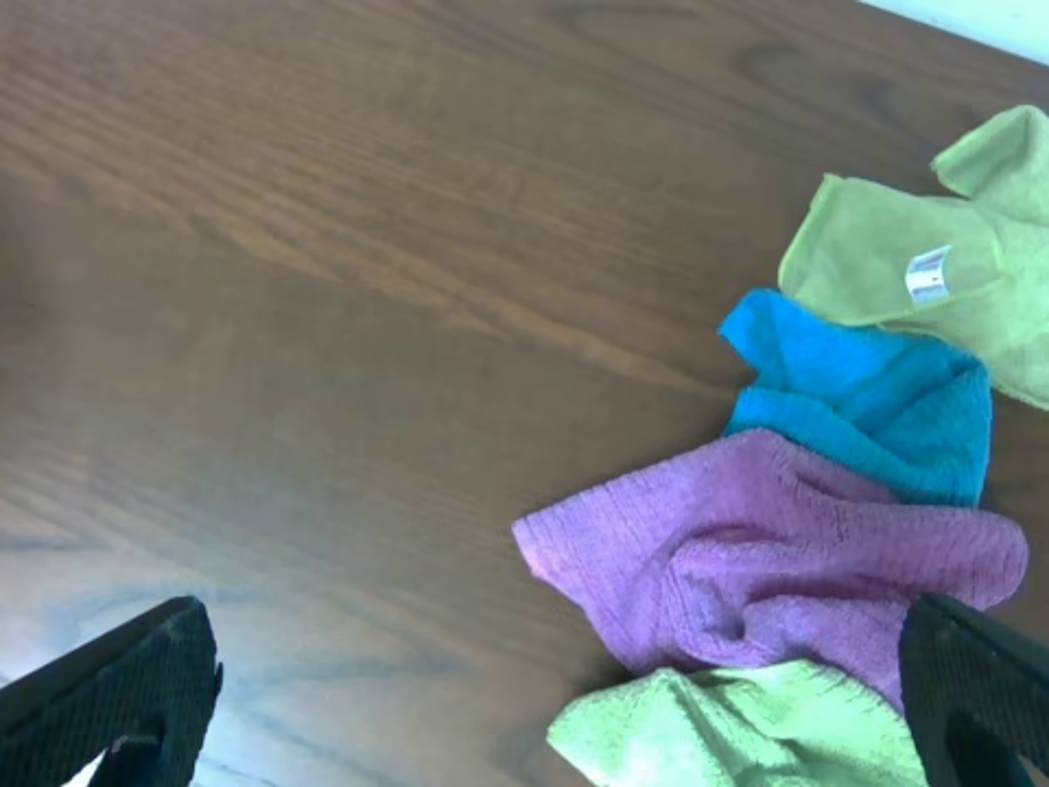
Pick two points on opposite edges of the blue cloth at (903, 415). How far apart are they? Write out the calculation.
True size ≈ 13.0 cm
Opposite edges: (757, 371), (989, 441)
Size in pixels = √((989 - 757)² + (441 - 371)²) = 242 px
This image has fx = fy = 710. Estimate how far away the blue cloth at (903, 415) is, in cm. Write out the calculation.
Distance = focal length × true size / size in pixels = 710 × 13.0 / 242 = 38.1 cm
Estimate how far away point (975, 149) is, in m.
0.469
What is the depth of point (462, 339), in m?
0.417
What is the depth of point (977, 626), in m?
0.080
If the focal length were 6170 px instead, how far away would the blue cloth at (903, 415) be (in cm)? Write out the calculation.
Distance = focal length × true size / size in pixels = 6170 × 13.0 / 242 = 331.4 cm
